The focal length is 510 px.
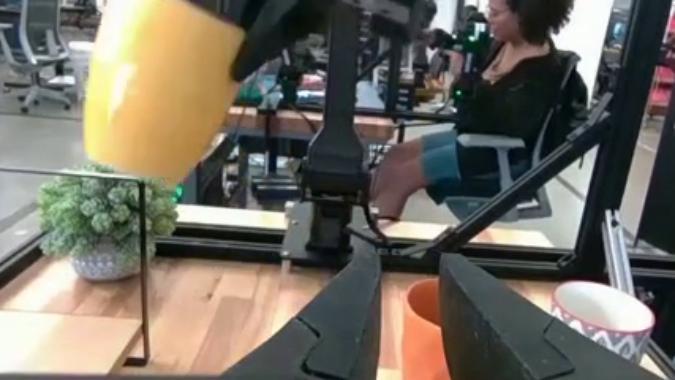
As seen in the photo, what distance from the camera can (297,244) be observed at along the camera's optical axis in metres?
0.703

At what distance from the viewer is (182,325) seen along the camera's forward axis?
0.552 meters

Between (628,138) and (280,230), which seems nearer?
(628,138)

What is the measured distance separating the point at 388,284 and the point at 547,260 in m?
0.246

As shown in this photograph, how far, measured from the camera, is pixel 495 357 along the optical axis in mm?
71

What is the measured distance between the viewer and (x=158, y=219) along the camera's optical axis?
23.54 inches

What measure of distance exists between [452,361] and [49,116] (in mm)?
5240

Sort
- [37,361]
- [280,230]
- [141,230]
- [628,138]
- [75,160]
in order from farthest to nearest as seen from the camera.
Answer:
[75,160] → [280,230] → [628,138] → [141,230] → [37,361]

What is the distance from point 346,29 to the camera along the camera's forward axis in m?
0.616

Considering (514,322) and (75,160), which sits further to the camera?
(75,160)

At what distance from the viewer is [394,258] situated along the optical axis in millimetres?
700

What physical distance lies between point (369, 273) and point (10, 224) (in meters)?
3.199

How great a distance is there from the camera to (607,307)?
43.7cm

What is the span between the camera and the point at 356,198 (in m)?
0.670

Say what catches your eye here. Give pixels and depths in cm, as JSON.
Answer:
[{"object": "potted plant", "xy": [98, 216], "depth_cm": 55.5}]

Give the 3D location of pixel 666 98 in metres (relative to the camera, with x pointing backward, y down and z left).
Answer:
(-2.826, -0.527, -1.904)

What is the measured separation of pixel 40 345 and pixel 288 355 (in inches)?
17.80

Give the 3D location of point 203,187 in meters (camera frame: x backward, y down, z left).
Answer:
(-1.986, -0.009, 0.508)
